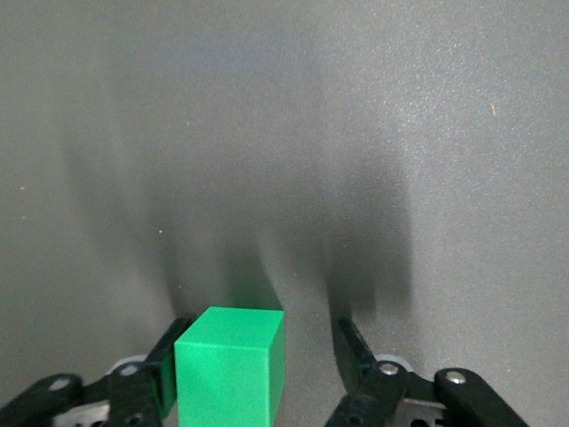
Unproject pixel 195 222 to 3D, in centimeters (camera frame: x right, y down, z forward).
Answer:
(-4.0, 0.2, 15.1)

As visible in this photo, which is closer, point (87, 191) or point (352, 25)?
point (352, 25)

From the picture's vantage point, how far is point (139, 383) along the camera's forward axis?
0.104 metres

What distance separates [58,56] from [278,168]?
108 millimetres

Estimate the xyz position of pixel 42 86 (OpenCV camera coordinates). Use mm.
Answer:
(-109, -58, 151)

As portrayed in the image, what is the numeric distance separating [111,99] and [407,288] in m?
0.150

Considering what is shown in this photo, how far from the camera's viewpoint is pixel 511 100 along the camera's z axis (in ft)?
0.419

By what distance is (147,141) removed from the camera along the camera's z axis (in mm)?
149

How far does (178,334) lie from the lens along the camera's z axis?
0.459 feet

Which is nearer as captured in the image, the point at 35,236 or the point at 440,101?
the point at 440,101

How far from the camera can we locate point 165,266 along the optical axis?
155 mm

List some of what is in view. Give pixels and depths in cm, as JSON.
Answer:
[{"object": "green cube", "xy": [229, 370], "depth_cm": 12.1}]

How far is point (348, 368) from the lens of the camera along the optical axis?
0.130 meters

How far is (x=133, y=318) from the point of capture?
0.526ft

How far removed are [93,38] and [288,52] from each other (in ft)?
0.276

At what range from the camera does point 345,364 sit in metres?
0.137

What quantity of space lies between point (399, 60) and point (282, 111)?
0.049 m
